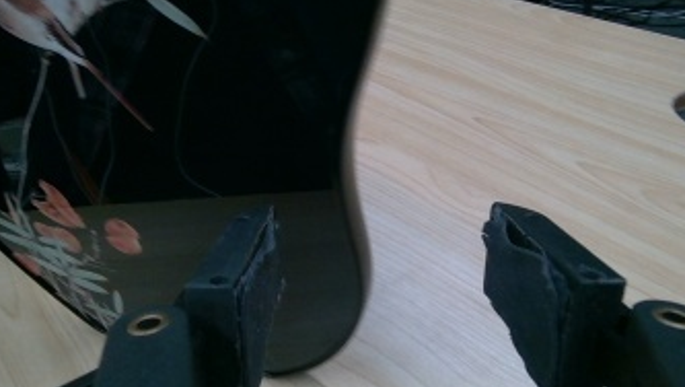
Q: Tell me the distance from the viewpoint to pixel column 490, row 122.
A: 31.3 centimetres
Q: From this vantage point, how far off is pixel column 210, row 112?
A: 12.2 centimetres
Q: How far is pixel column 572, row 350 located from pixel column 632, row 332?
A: 1.0 centimetres
